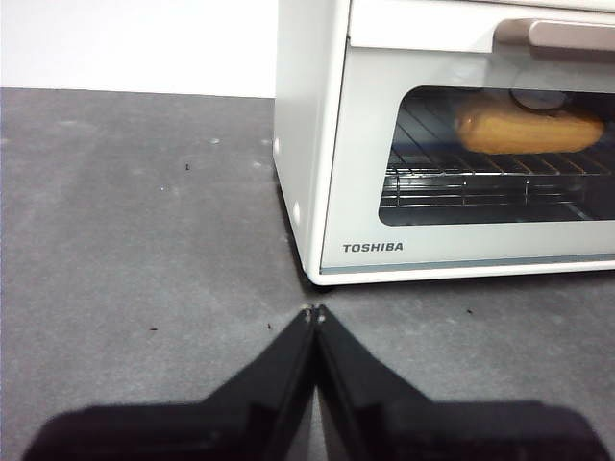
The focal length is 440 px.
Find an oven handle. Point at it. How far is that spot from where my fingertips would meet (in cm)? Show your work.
Where the fingertips would meet: at (318, 335), depth: about 12.3 cm
Oven handle: at (564, 37), depth: about 19.6 cm
Forward = object depth - fingertip depth = 19.6 - 12.3 = 7.3 cm
Right of the fingertips: about 11.1 cm
Down from the fingertips: about -11.6 cm
Total distance = sqrt(forward^2 + right^2 + down^2) = sqrt(7.3^2 + 11.1^2 + (-11.6)^2) = 17.6 cm
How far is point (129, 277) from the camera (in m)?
0.320
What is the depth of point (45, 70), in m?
0.652
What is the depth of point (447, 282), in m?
0.346
